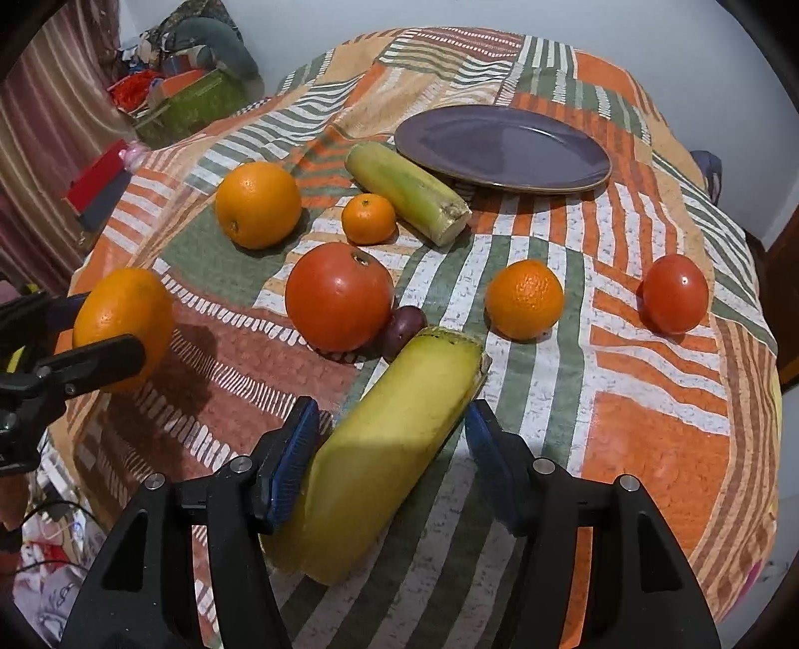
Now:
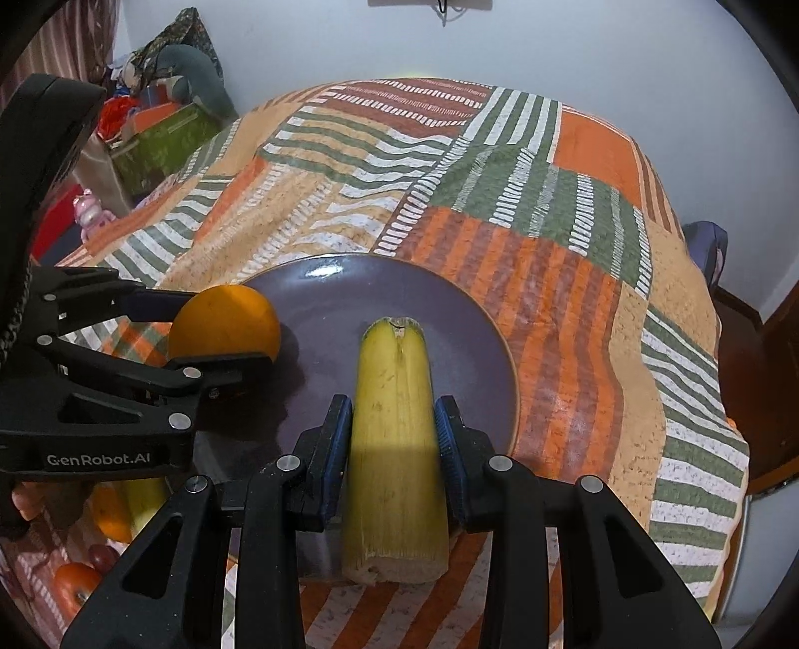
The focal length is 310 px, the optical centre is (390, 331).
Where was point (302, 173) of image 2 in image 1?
[418, 73]
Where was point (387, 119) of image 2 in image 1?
[462, 50]
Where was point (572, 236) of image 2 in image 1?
[600, 110]
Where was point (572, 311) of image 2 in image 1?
[610, 141]
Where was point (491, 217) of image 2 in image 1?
[552, 99]
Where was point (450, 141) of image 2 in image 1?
[511, 63]
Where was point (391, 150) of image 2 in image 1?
[474, 67]
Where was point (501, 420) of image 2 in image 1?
[600, 152]
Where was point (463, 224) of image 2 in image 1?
[539, 100]
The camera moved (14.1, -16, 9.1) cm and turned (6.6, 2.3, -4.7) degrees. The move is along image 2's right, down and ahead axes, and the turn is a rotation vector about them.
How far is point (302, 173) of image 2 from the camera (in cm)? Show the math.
In image 1: (418, 73)
Lens distortion: too large to triangulate
Depth by eye ≈ 26.9 cm
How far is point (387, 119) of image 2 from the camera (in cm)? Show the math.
In image 1: (462, 50)
Lens distortion: too large to triangulate
Depth by eye ≈ 29.5 cm
